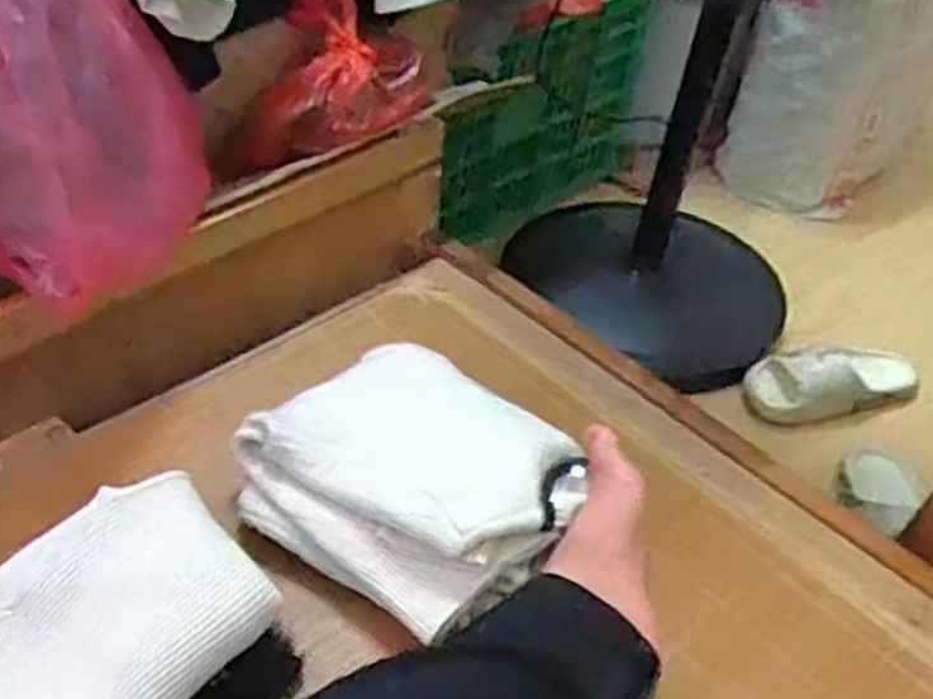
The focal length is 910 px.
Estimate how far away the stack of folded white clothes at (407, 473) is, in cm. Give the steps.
Opposite edges: (253, 412), (515, 588)
Physical span ≈ 28.3 cm
Apparent span = √((515 − 253)² + (588 − 412)²) = 316 px
Depth = focal length × physical span / apparent span = 910 × 28.3 / 316 = 81.5 cm
